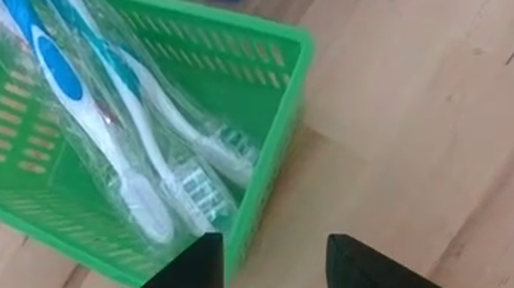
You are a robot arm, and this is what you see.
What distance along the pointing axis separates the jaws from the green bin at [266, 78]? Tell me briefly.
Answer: 5.1 inches or so.
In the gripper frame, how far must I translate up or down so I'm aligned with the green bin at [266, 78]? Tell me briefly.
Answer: Estimate: 0.8 inches up.
